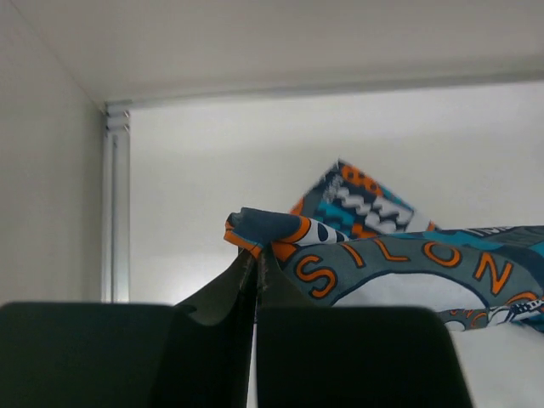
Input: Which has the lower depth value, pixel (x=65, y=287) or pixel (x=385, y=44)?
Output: pixel (x=65, y=287)
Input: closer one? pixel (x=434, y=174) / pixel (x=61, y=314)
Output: pixel (x=61, y=314)
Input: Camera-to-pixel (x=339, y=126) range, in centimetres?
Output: 65
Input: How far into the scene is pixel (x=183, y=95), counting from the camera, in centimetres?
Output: 64
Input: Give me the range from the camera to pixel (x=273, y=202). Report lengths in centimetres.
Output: 60
